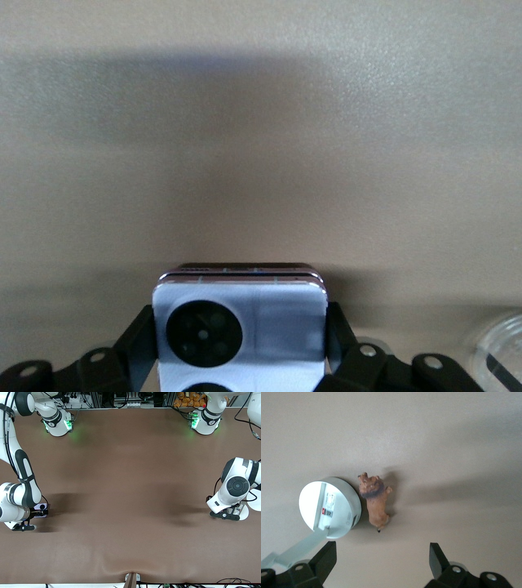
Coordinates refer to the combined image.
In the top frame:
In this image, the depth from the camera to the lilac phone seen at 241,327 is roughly 5.1 inches.
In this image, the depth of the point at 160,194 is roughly 5.4 inches.
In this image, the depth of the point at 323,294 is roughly 5.1 inches.
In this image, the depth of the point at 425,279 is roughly 5.8 inches.
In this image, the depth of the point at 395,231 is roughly 5.5 inches.
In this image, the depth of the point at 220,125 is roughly 5.0 inches.
